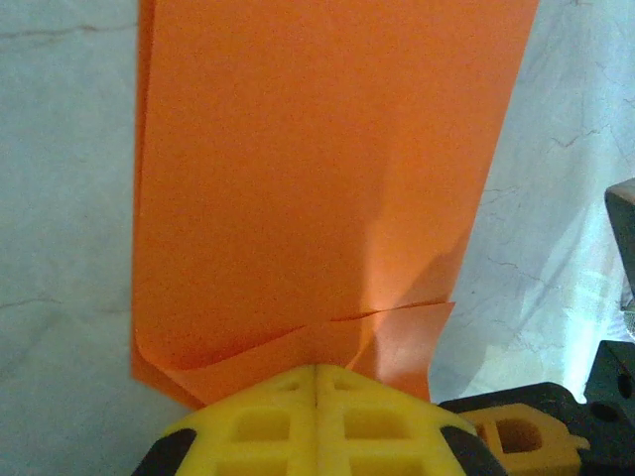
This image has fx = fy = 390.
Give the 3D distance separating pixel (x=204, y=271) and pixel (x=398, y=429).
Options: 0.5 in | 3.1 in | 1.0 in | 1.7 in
1.7 in
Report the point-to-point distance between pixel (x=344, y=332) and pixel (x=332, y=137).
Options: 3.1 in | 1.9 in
1.9 in
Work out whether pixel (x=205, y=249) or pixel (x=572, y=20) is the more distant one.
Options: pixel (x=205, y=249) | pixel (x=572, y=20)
pixel (x=572, y=20)
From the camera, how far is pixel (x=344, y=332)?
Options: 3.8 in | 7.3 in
3.8 in
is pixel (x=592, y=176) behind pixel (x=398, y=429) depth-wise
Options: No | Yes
Yes
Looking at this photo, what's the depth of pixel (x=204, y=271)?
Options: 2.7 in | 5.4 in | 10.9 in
2.7 in
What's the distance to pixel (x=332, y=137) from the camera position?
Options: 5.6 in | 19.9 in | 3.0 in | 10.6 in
3.0 in
